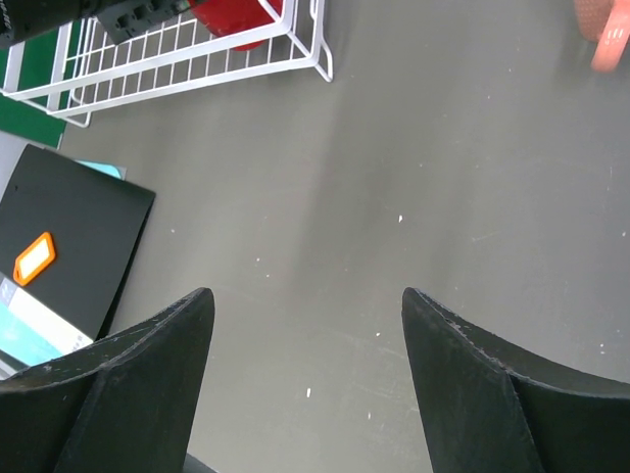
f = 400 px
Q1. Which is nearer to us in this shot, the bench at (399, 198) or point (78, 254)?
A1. Pretty sure it's the bench at (399, 198).

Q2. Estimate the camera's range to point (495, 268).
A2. The depth is 32.4 cm.

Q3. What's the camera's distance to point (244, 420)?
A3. 40.5 cm, roughly.

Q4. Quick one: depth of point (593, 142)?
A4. 30.6 cm.

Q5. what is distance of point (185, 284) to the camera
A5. I'd estimate 46.4 cm.

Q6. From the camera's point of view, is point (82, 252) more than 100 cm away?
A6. no

